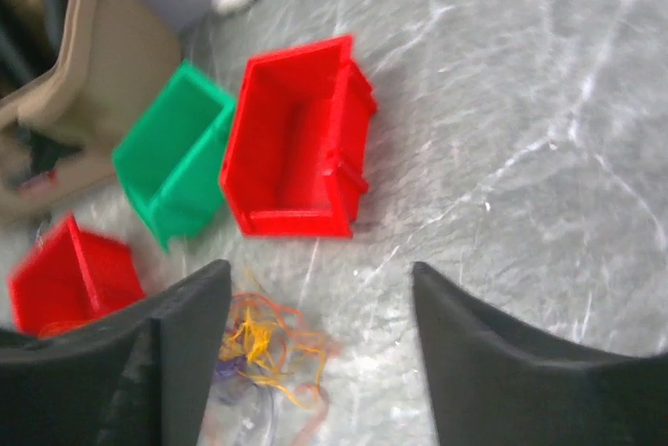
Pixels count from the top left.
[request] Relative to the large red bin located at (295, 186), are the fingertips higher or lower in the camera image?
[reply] lower
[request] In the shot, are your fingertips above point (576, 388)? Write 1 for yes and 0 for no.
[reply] 1
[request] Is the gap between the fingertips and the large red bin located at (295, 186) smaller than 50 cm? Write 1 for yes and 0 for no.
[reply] 1
